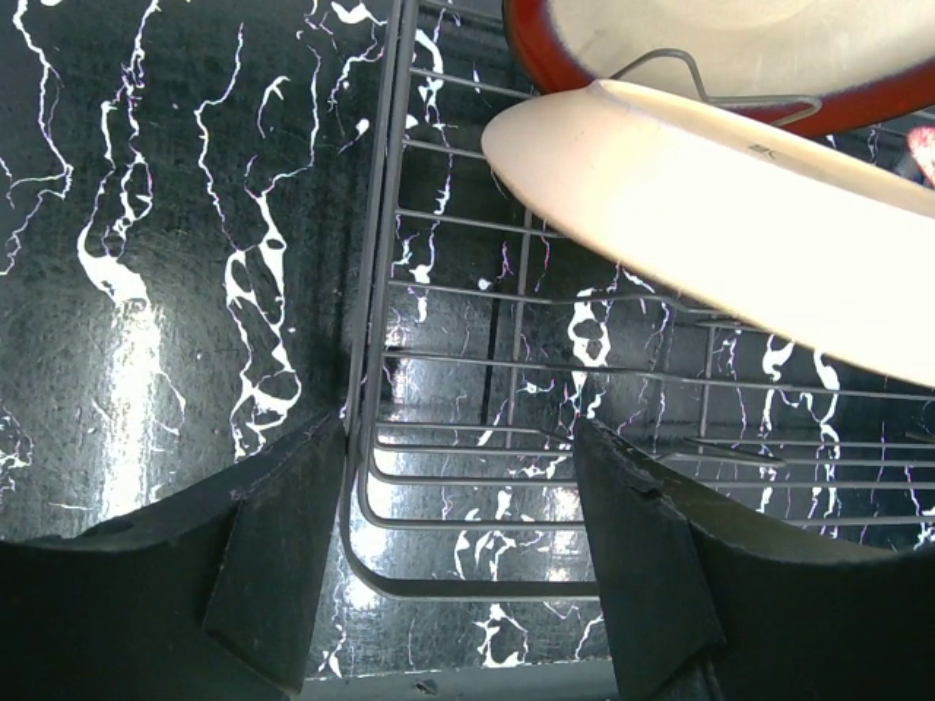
The remaining forward travel before the fingers are even with the plate seen at 858,54 is 16.8 cm.
